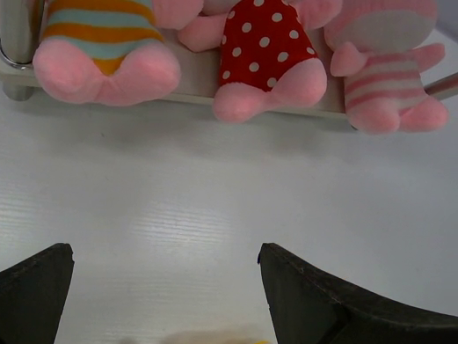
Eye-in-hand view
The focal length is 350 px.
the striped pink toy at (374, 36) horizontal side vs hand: right
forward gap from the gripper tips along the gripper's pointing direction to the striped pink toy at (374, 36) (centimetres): 27.5
